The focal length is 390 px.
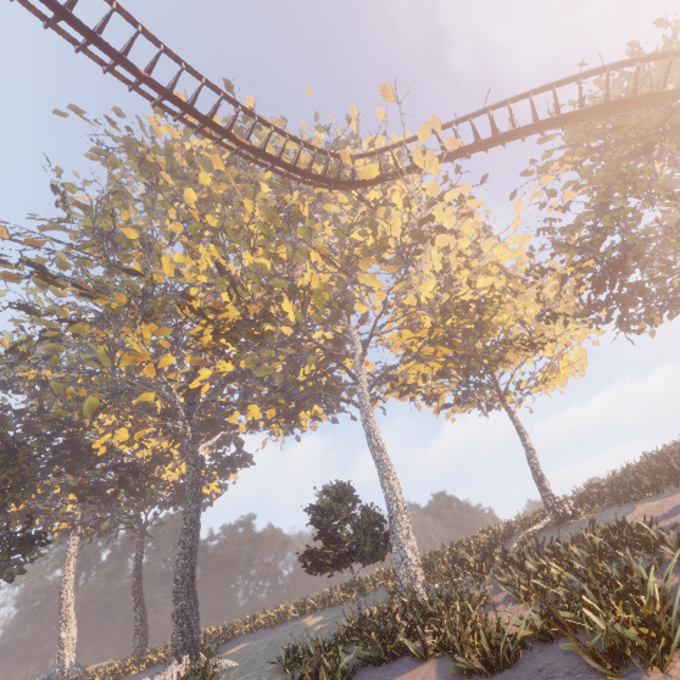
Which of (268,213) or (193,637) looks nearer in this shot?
(268,213)

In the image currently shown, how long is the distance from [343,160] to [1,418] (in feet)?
115

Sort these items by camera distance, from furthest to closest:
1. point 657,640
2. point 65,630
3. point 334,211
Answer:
point 65,630 → point 334,211 → point 657,640

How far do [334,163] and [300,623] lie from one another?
2975 centimetres

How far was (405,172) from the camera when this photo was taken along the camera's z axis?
2051 centimetres

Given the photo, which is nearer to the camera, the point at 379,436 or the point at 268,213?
the point at 268,213

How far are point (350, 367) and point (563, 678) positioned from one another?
3062 cm

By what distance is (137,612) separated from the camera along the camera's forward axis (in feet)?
114

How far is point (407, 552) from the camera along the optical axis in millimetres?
19153

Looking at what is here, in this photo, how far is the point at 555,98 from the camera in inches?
619

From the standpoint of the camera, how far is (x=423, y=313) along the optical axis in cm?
3272

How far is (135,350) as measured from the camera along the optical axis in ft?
77.8

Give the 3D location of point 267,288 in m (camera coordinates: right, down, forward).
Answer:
(-4.48, -3.30, 24.56)

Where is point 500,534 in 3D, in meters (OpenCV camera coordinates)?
(10.98, 13.18, 26.51)

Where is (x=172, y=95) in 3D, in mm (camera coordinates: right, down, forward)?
(-6607, -9724, 15486)

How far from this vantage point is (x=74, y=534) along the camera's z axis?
1585 inches

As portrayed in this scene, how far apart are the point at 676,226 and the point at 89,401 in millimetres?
32382

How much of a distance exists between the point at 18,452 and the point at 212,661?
56.4ft

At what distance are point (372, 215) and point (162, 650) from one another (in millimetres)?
35937

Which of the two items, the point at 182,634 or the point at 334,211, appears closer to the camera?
the point at 182,634

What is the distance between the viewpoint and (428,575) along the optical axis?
2123 cm

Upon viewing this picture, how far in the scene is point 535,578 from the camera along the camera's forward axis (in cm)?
1254

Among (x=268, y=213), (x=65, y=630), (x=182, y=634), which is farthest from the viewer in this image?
(x=65, y=630)
